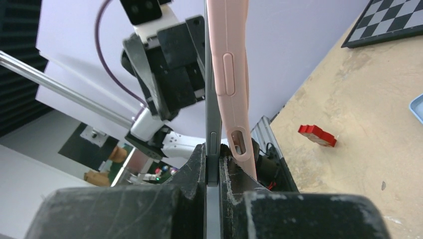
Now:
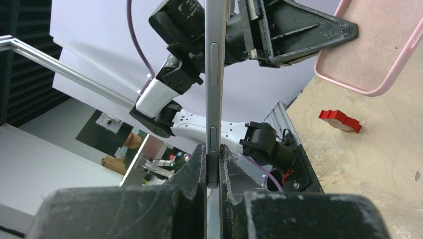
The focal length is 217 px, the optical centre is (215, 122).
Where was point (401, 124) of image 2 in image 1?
[369, 138]
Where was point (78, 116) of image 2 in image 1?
[61, 129]
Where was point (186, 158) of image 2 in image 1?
[173, 172]
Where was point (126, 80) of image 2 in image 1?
[113, 94]
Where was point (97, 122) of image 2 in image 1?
[81, 135]
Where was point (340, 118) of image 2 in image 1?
[317, 132]
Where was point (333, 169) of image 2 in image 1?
[312, 180]
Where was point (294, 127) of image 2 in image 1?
[277, 140]
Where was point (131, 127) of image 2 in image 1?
[117, 140]
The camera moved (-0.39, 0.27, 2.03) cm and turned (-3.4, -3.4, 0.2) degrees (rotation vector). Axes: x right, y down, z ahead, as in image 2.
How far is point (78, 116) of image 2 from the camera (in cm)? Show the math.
Match in image 1: (61, 129)
Lens distortion: small
Corrected for the turn = (61, 129) rotated by (3.4, 3.4, -0.2) degrees = (80, 117)
Disparity in x = 80 - 78 = 2 px, too small to triangulate
Depth ≈ 340.4 cm
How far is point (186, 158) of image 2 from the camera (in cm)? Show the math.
Match in image 1: (173, 172)
Lens distortion: small
Corrected for the turn = (173, 172) rotated by (3.4, 3.4, -0.2) degrees = (187, 158)
Disparity in x = 187 - 186 = 1 px, too small to triangulate
Depth ≈ 160.2 cm
